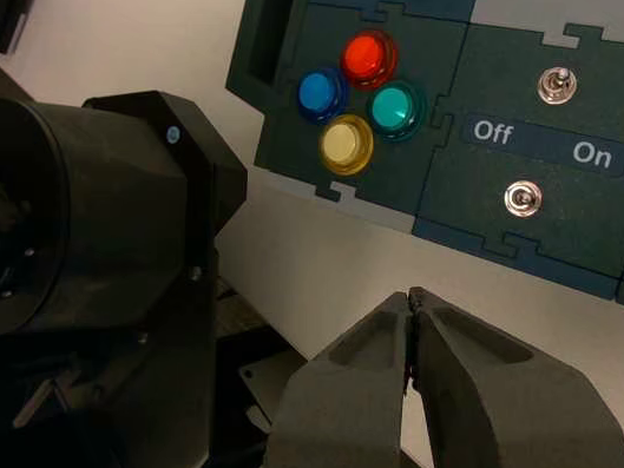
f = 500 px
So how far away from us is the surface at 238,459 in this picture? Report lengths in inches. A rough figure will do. 16 inches
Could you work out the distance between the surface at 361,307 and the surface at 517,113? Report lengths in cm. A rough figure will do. 19 centimetres
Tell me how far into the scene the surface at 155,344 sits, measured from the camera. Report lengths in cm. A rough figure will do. 32 centimetres
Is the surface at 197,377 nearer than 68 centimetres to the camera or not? yep
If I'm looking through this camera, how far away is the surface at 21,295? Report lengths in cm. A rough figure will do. 26 centimetres
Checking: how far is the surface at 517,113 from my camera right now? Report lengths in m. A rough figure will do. 0.22 metres
